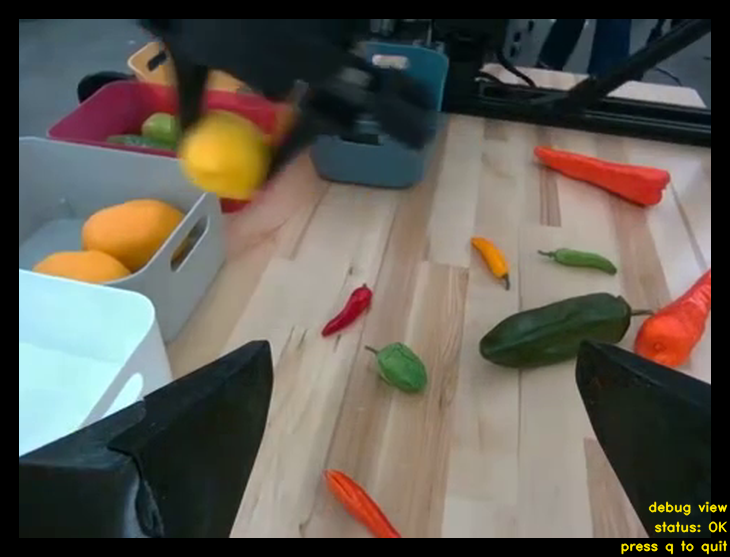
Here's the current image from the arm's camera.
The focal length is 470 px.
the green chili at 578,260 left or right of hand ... Right.
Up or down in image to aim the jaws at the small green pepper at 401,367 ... Down.
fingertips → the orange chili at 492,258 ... 32.1 centimetres.
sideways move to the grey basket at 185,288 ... Left by 16.0 centimetres.
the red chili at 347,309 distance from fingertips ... 26.3 centimetres.
